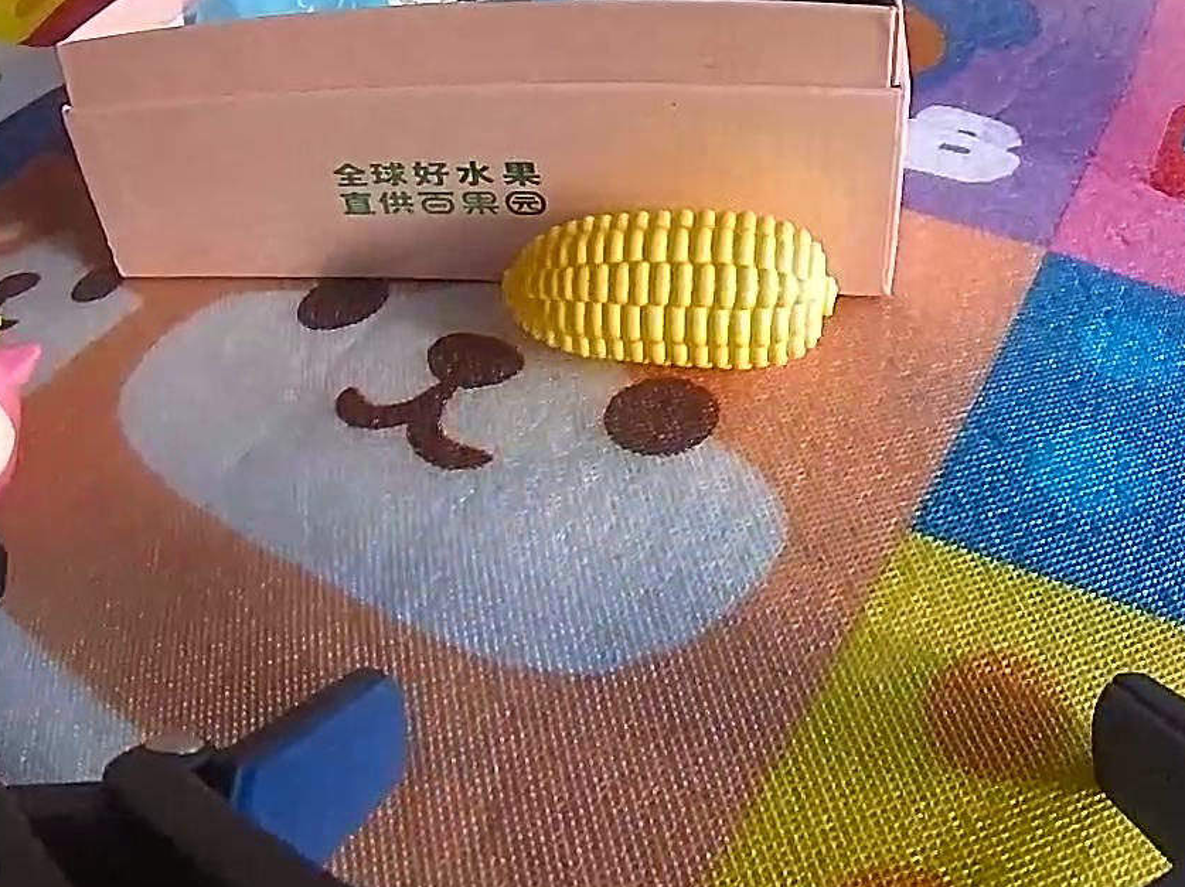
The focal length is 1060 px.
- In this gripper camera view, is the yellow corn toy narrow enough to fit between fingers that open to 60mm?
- Yes.
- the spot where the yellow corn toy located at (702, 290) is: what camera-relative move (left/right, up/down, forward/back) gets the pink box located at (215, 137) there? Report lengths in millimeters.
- Right: 112mm, down: 39mm and back: 10mm.
